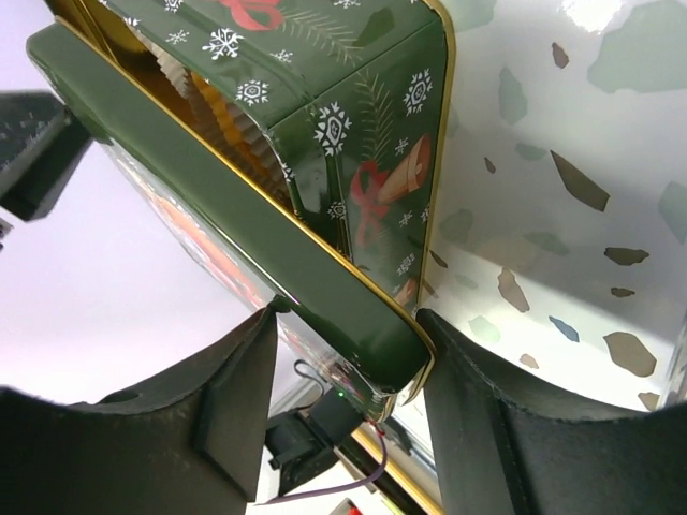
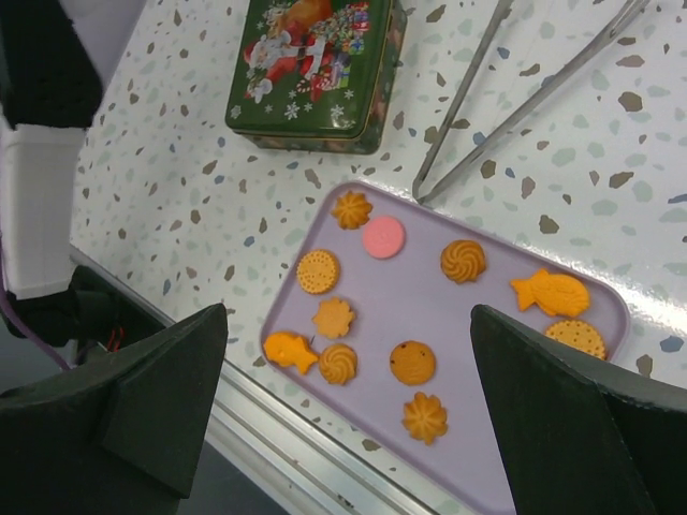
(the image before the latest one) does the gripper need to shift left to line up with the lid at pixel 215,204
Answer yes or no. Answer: Yes.
